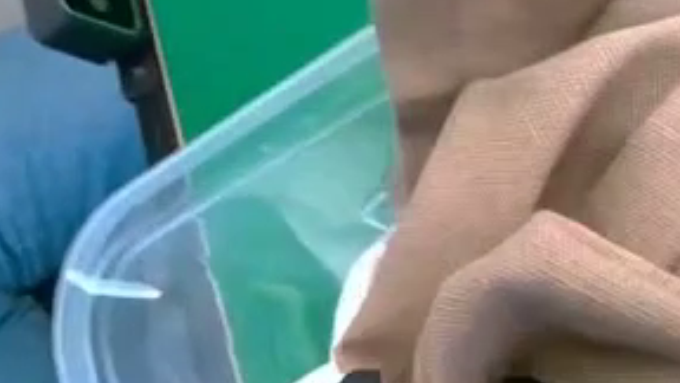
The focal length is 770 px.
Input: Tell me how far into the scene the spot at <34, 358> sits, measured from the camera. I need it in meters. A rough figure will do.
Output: 0.79 m.
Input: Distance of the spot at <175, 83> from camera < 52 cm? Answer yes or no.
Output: Yes.
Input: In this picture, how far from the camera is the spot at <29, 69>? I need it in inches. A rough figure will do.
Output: 33 in.
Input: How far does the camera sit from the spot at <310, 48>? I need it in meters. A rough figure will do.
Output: 0.32 m.
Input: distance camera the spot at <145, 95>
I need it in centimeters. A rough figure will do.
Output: 38 cm.
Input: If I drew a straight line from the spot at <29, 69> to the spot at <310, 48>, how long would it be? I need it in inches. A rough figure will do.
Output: 24 in.
